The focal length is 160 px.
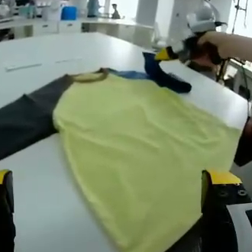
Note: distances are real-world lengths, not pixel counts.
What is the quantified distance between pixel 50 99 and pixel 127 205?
25.6cm

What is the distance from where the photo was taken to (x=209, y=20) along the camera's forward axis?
0.921 feet

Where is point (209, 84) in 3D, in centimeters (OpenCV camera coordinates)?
(34.3, -15.4, 57.7)

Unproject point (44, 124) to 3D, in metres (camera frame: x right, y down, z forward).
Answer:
(-0.136, 0.001, 0.249)

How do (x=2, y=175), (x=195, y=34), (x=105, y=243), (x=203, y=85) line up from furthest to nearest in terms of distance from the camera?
(x=203, y=85), (x=195, y=34), (x=105, y=243), (x=2, y=175)

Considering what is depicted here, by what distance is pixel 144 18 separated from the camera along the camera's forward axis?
3.481 m

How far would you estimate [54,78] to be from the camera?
0.400m

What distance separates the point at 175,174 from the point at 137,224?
0.322 feet

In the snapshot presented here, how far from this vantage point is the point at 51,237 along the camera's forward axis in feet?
0.429

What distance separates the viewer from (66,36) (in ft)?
2.929

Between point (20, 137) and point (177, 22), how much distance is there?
485.6 cm

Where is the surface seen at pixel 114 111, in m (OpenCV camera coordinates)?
(-0.023, -0.028, 0.319)

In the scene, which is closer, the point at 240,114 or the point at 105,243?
the point at 105,243

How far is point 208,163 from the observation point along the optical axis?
0.254 m

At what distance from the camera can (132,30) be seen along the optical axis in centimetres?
279.2

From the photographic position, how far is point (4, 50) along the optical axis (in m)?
0.554

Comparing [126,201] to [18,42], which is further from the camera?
[18,42]

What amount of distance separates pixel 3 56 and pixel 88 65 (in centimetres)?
40.1

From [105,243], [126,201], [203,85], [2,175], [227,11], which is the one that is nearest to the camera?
[2,175]

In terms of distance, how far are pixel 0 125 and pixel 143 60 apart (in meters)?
0.588

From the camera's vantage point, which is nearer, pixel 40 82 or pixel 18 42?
pixel 40 82

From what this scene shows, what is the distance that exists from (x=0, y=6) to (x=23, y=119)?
615.3 cm

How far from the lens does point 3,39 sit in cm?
308.1
